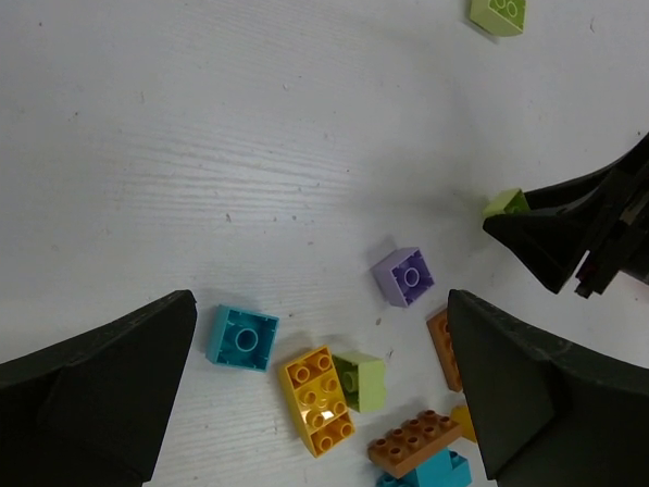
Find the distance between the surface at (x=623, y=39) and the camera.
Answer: 50.4 centimetres
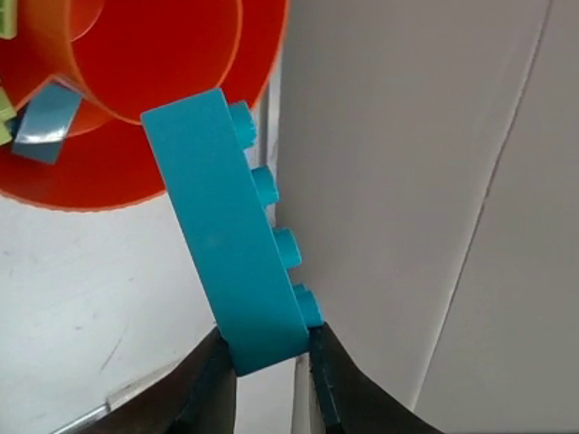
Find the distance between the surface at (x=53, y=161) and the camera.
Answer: 23.5 centimetres
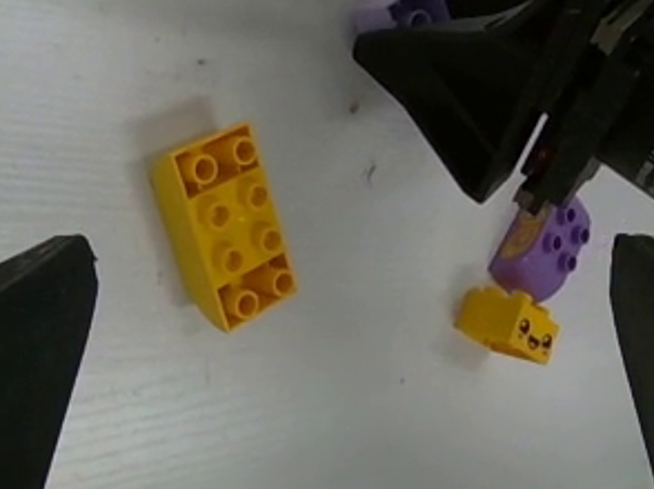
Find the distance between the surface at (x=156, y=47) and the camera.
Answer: 28.2 centimetres
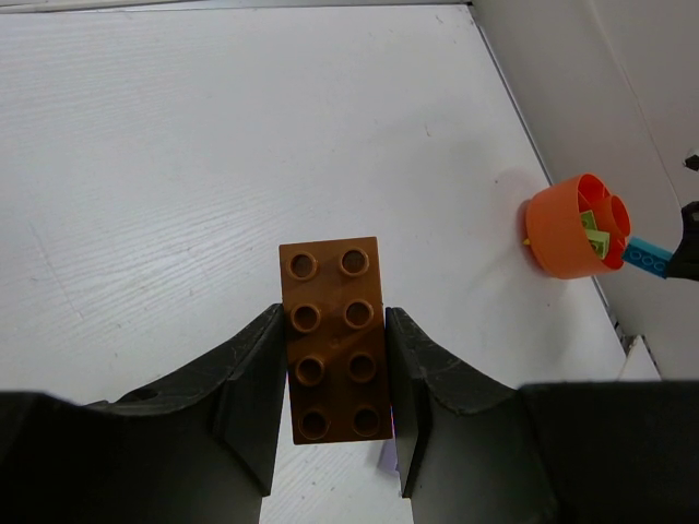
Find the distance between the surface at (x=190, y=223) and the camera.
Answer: 34.1 centimetres
